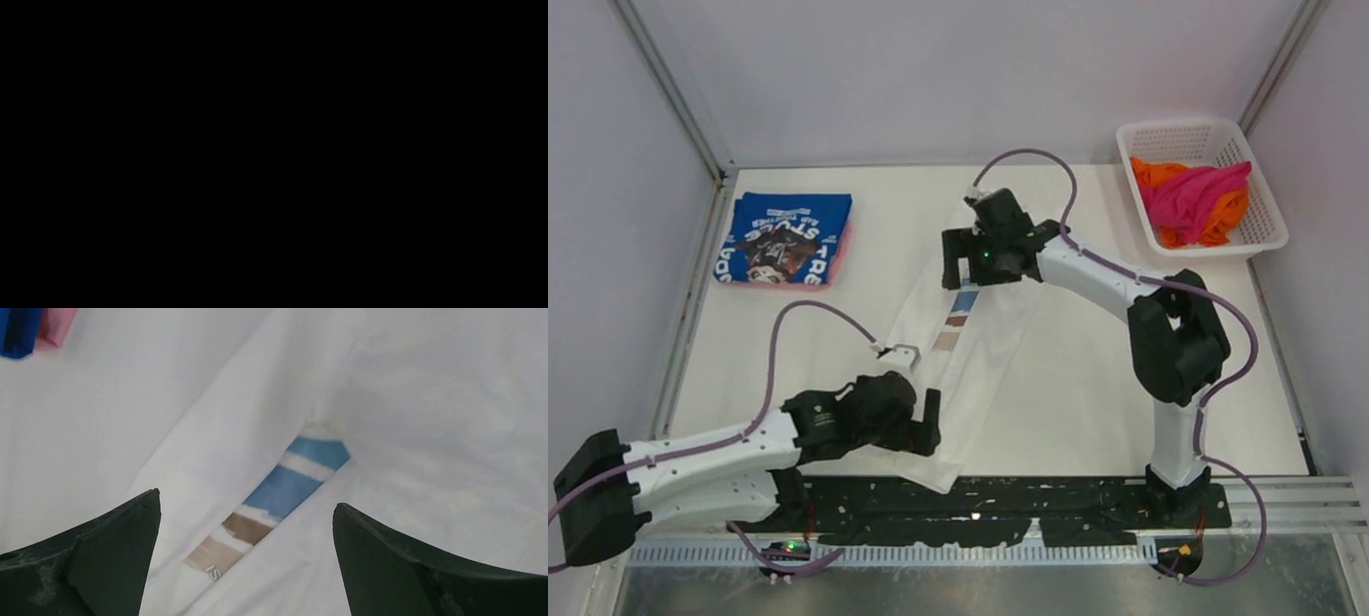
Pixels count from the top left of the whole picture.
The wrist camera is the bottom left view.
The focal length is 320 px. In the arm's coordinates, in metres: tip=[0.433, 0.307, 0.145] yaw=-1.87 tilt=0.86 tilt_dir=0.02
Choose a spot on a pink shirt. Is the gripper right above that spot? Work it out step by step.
Pink shirt: pixel (58, 314)
Going straight down, the gripper lands at: (293, 482)
Error right in the image ≈ -0.229 m
Error up in the image ≈ 0.158 m
Image right, in the arm's axes = (cos(yaw), sin(yaw)) = (cos(-1.87), sin(-1.87)) = (-0.295, -0.956)
Image up, in the arm's axes = (-sin(yaw), cos(yaw)) = (0.956, -0.295)
Move = error right × image right + error up × image up = -0.229 × (-0.295, -0.956) + 0.158 × (0.956, -0.295) = (0.219, 0.172) m
New position = tip + move = (0.433, 0.307) + (0.219, 0.172) = (0.652, 0.479) m
Distance to move = √(0.219² + 0.172²) = 0.278 m
Lined up (within 0.02 m)? 0.278 ≥ 0.02, so no
